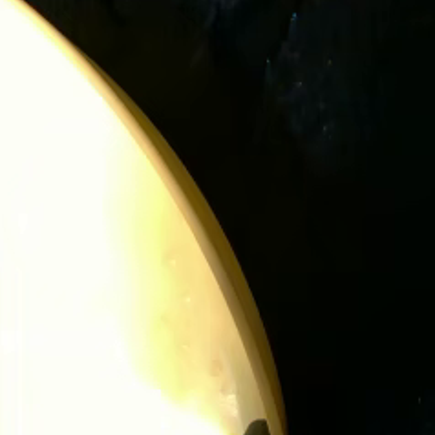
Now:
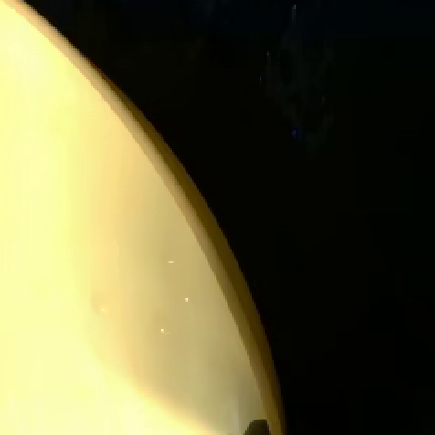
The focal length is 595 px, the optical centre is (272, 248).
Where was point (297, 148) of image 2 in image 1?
[296, 156]
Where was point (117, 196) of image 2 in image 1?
[118, 201]
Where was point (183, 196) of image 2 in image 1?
[183, 202]
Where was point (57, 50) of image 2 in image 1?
[59, 56]
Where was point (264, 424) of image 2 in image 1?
on the gripper
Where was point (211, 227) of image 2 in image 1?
[211, 233]
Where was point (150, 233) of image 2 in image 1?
[151, 238]
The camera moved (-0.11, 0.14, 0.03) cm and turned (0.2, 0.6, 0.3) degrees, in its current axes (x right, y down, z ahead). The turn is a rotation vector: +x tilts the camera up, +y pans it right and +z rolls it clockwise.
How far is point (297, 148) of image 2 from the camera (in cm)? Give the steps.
Same point in image 1: (296, 156)
Lens distortion: small
Without the rotation = (296, 156) rotated by (-0.2, -0.6, -0.3) degrees = (289, 158)
Disparity in y = 158 - 148 = 10 px
Pixels from centre = 158 - 248 = -90 px
Depth = (focal length × move down - pixels from centre × move ahead) / disparity = (595 × 0.14 - (-90) × 0.03) / 10 = (83.3 - (-2.7)) / 10 = 86 / 10 = 8.6 cm
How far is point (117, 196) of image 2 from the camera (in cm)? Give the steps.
Same point in image 1: (118, 201)
Lens distortion: small
Without the rotation = (118, 201) rotated by (-0.2, -0.6, -0.3) degrees = (111, 204)
Disparity in y = 204 - 196 = 8 px, too small to triangulate
Depth by eye ≈ 10.6 cm
